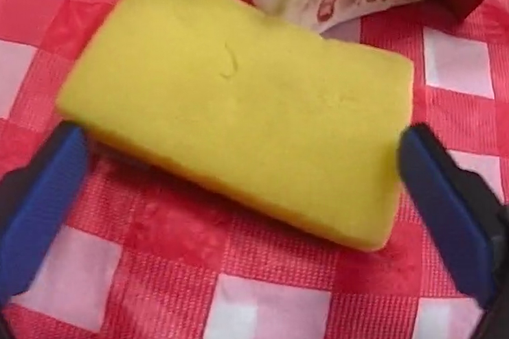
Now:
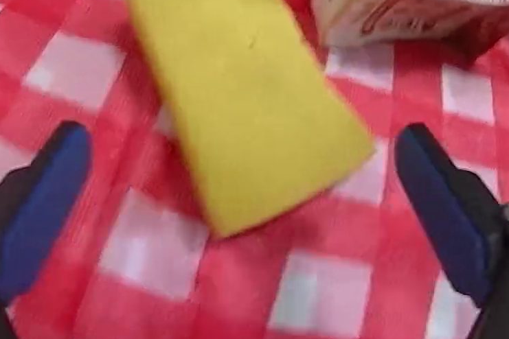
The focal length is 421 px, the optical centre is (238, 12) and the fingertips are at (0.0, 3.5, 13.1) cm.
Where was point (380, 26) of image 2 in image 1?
[340, 5]
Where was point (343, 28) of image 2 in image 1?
[294, 17]
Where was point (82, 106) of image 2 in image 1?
out of view
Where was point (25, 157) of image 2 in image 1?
out of view
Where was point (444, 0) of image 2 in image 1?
out of view
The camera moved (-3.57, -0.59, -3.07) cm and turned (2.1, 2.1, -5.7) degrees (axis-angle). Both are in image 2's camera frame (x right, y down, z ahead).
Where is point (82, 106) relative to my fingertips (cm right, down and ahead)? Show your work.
Match in image 1: out of view, so can't triangulate
Depth ≈ 15.6 cm
Right of the camera ≈ -6.2 cm
Down from the camera ≈ 3.7 cm
From the fingertips = (right, down, depth) - fingertips = (-6.2, 3.7, 15.6) - (0.0, 3.5, 13.1) = (-6.2, 0.2, 2.5) cm
Would the fingertips close on that exact spot? no
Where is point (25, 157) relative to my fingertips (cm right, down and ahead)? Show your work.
Match in image 1: out of view, so can't triangulate
Depth ≈ 13.7 cm
Right of the camera ≈ -8.0 cm
Down from the camera ≈ 5.4 cm
From the fingertips = (right, down, depth) - fingertips = (-8.0, 5.4, 13.7) - (0.0, 3.5, 13.1) = (-8.0, 1.9, 0.6) cm
Would the fingertips close on that exact spot? no
